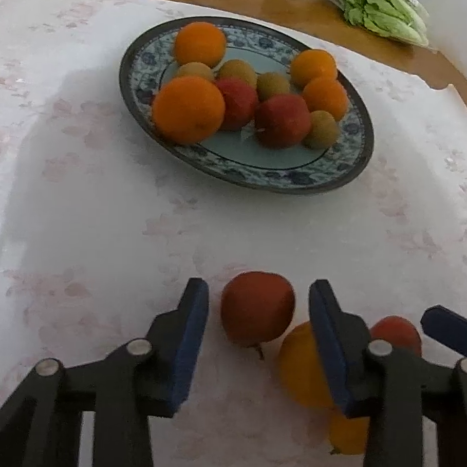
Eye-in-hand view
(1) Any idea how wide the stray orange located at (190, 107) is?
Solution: around 0.035 m
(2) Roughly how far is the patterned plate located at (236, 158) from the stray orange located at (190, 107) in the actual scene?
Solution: around 0.044 m
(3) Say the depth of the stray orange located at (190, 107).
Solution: around 0.139 m
